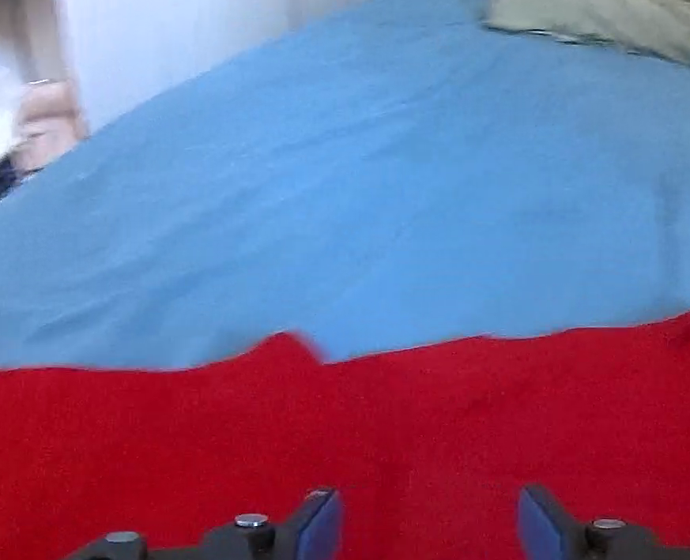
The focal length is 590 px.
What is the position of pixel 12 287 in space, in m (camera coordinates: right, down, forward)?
(-0.249, -0.004, 0.390)

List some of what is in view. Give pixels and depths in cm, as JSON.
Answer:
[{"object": "blue bedsheet", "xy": [438, 174], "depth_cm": 48.2}, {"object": "pale green pillow", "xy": [659, 24], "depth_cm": 86.6}, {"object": "red garment", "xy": [517, 419], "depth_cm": 25.9}]

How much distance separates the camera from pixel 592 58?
2.733ft

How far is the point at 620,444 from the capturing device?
240 mm

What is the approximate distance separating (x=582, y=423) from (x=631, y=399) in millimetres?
33

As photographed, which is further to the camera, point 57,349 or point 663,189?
point 663,189

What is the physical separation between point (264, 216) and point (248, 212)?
15 mm

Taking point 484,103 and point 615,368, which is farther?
point 484,103

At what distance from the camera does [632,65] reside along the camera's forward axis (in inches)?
31.95

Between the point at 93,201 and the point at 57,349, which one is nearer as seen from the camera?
the point at 57,349

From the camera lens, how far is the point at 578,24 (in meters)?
0.922

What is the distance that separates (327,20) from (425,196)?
0.666m

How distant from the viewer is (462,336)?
314 mm

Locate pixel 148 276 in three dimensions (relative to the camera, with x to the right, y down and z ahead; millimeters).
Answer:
(-133, -5, 385)

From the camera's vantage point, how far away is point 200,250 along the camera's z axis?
0.406 meters

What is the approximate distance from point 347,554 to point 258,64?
0.702 m

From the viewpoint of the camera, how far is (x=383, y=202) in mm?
446

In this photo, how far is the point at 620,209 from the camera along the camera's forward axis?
42.8 cm
